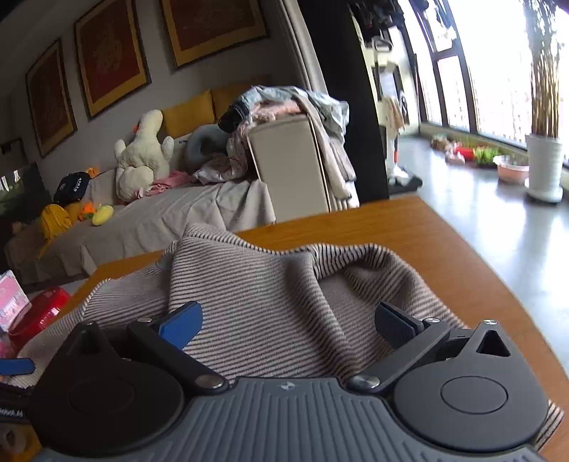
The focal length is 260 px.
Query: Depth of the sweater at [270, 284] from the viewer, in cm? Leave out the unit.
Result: 20.0
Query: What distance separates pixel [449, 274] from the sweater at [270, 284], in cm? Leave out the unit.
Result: 15.8
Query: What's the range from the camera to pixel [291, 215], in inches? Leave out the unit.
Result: 41.2
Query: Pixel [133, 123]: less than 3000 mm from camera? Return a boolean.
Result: True
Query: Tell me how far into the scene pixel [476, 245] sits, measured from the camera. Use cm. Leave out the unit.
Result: 103.3
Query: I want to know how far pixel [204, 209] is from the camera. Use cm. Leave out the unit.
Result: 104.2
